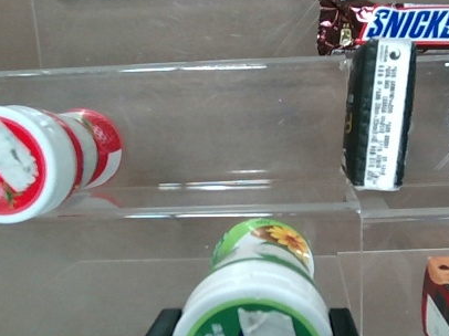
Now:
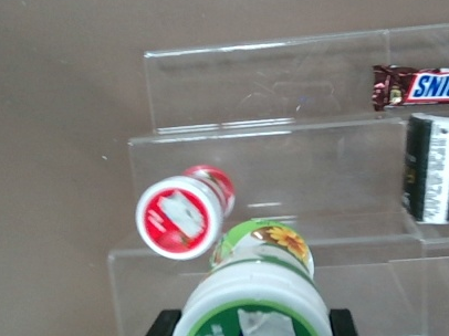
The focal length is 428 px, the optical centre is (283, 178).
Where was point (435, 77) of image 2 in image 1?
[395, 13]
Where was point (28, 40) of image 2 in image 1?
out of view
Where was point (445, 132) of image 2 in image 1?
[395, 57]
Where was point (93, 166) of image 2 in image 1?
out of view
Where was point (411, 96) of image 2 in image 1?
[365, 37]
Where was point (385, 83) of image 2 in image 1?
[333, 20]
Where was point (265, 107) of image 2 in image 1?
[187, 51]
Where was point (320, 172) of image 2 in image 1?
[241, 127]
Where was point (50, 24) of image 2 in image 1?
out of view
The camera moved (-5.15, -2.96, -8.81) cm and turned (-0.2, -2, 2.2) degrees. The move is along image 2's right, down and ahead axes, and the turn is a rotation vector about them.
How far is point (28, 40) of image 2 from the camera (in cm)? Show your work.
In image 1: out of view, so can't triangulate
Estimated depth ≈ 43.9 cm
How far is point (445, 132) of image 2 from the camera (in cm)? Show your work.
In image 1: (395, 57)
Lens distortion: small
Corrected for the turn = (395, 57) rotated by (0.2, 2, -2.2) degrees = (406, 50)
Shift in y = 50 - 132 = -82 px
Pixels from centre = 50 - 178 = -128 px
Depth = (focal length · move down - pixels from centre · move ahead) / shift = (428 · (-2.96) - (-128) · (-8.81)) / (-82) = (-1266.88 - 1127.68) / (-82) = -2394.56 / (-82) = 29.2 cm
